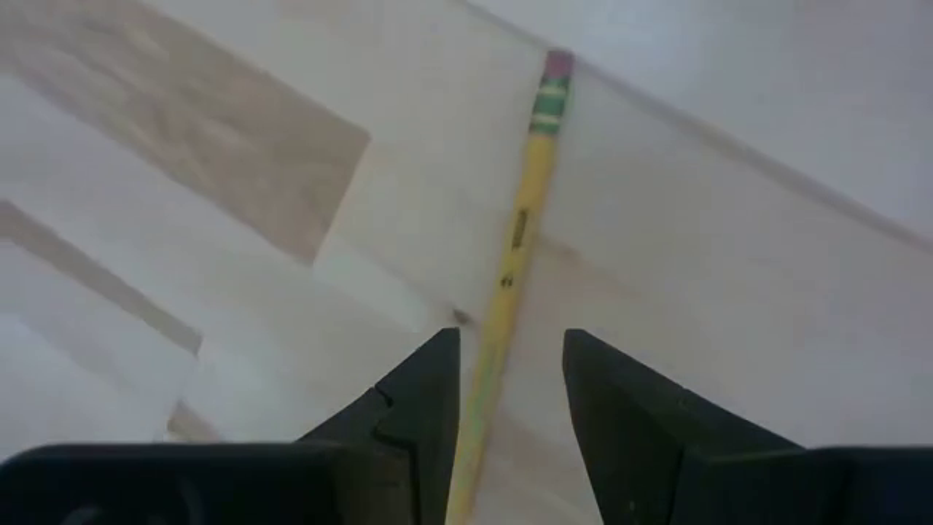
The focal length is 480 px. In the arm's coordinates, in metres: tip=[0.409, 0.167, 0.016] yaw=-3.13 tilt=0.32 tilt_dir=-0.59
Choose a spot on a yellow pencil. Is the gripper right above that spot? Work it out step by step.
Yellow pencil: pixel (519, 250)
Spot straight below the gripper: (530, 313)
Error right in the picture ~ -0.004 m
Error up in the picture ~ 0.018 m
Picture right, in the arm's axes = (cos(yaw), sin(yaw)) = (cos(-3.13), sin(-3.13)) = (-1.000, -0.012)
Picture up, in the arm's axes = (-sin(yaw), cos(yaw)) = (0.012, -1.000)
Move = error right * picture right + error up * picture up = -0.004 * (-1.000, -0.012) + 0.018 * (0.012, -1.000) = (0.004, -0.018) m
New position = tip + move = (0.409, 0.167) + (0.004, -0.018) = (0.413, 0.149) m
Length of the move = sqrt(0.004**2 + (-0.018)**2) = 0.018 m
Lined up (within 0.02 m)? 0.018 < 0.02, so yes
